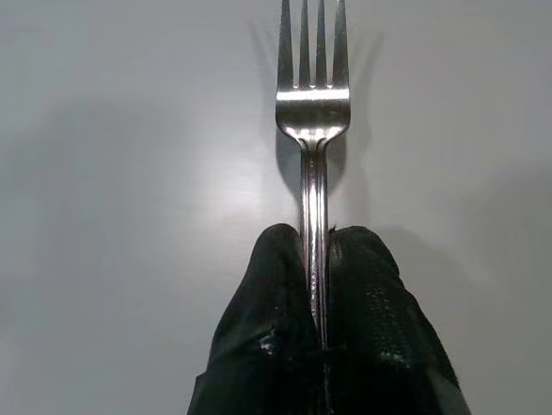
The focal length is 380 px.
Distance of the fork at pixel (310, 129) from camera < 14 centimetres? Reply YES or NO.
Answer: YES.
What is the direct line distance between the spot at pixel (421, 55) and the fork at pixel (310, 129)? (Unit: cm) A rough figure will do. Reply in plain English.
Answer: The distance of the spot at pixel (421, 55) from the fork at pixel (310, 129) is about 5 centimetres.
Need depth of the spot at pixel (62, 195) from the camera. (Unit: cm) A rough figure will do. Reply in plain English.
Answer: From the viewpoint of this photo, the spot at pixel (62, 195) is 13 centimetres away.
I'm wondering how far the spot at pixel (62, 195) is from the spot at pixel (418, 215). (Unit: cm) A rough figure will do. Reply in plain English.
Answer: The 3D distance between the spot at pixel (418, 215) and the spot at pixel (62, 195) comes to 11 centimetres.
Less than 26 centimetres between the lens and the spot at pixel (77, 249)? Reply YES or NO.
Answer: YES.
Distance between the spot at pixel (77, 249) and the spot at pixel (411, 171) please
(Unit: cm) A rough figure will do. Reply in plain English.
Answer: The spot at pixel (411, 171) lies at a distance from the spot at pixel (77, 249) of about 11 centimetres.
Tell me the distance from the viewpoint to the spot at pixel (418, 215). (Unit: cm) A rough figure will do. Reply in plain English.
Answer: From the lens, the spot at pixel (418, 215) is about 11 centimetres away.
